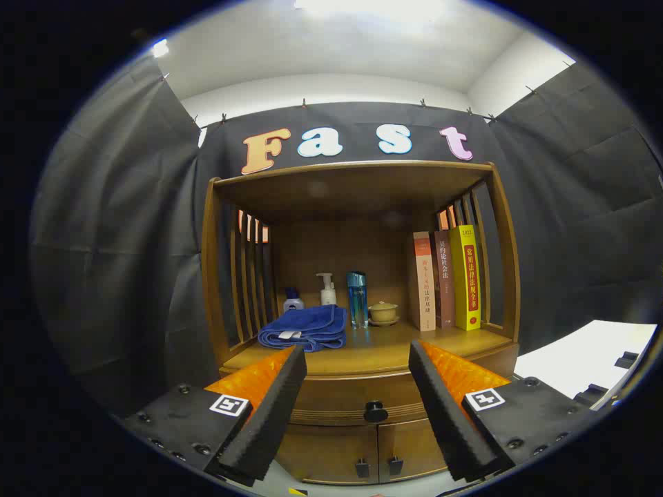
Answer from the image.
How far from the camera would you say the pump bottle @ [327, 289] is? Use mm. 673 mm
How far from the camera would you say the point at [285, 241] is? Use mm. 752 mm
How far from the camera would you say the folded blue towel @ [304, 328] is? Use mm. 464 mm
